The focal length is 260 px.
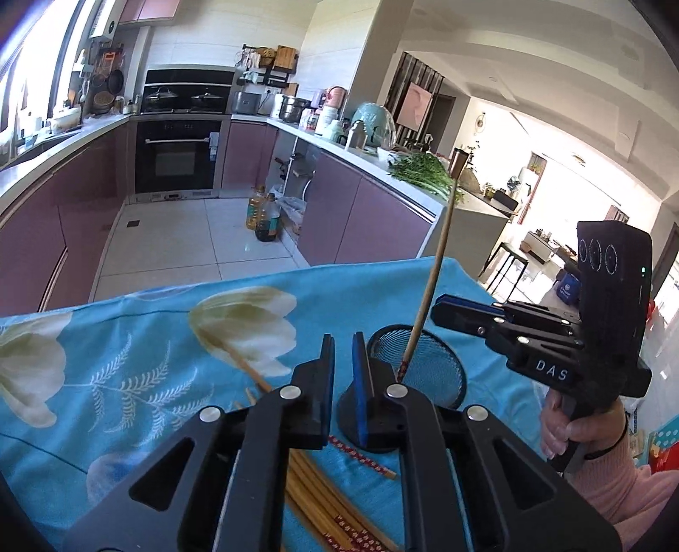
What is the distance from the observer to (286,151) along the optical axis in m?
1.723

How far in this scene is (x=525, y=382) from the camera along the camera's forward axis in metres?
0.330

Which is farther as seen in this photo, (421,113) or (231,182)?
(421,113)

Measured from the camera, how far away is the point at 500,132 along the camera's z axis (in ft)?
12.754

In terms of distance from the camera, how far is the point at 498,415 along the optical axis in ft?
0.897

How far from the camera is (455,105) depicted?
346.2 cm

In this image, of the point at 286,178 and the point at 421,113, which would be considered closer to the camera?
the point at 286,178

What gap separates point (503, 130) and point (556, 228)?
2246 mm

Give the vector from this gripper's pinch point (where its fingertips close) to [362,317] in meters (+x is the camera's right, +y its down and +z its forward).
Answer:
(0.028, 0.025, 0.231)

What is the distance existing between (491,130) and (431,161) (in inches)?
176.42

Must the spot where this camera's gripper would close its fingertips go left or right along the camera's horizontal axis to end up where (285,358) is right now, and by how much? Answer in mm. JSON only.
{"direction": "left", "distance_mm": 63}

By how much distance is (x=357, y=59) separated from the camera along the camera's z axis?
134.1cm

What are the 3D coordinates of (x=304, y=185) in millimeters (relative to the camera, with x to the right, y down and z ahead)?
(-247, -581, 1632)

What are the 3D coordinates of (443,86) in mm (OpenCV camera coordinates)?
(1638, -3042, 3191)

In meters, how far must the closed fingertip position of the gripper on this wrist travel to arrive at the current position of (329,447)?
0.149

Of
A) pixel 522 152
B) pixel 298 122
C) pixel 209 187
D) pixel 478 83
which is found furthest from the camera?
pixel 522 152

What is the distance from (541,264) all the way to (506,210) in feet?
8.628

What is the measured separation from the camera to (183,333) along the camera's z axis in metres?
0.244

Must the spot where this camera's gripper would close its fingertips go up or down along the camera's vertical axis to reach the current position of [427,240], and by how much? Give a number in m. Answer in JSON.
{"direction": "up", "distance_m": 0.143}

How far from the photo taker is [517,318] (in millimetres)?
173

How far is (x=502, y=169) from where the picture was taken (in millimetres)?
4489

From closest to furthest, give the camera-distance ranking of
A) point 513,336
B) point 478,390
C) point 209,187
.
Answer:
point 513,336
point 478,390
point 209,187

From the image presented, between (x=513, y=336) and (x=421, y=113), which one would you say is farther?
(x=421, y=113)

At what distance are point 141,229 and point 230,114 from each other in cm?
117.4

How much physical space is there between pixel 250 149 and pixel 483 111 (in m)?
4.159

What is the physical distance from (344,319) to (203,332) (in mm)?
182

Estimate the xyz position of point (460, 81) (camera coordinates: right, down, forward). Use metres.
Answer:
(1.901, -3.117, 3.042)
